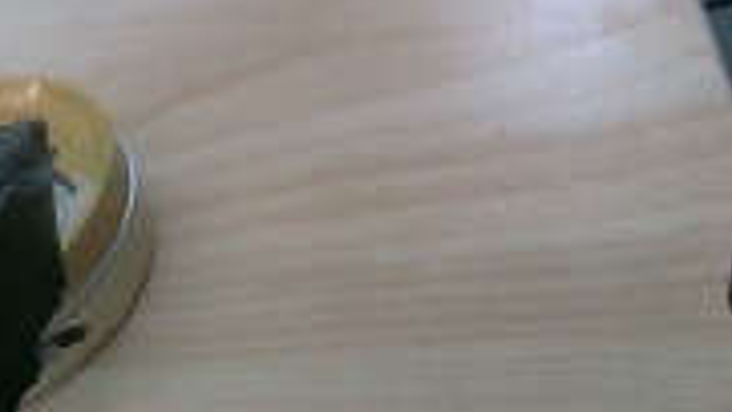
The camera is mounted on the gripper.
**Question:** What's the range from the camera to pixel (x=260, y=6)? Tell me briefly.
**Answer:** That's 22.6 cm.

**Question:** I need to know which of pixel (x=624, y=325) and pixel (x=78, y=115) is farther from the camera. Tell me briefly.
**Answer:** Pixel (x=78, y=115) is the farther one.

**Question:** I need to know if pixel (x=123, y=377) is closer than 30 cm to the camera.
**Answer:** Yes.

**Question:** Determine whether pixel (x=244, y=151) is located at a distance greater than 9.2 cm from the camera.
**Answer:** Yes.

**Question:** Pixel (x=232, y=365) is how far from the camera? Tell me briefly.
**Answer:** Its depth is about 15.3 cm.

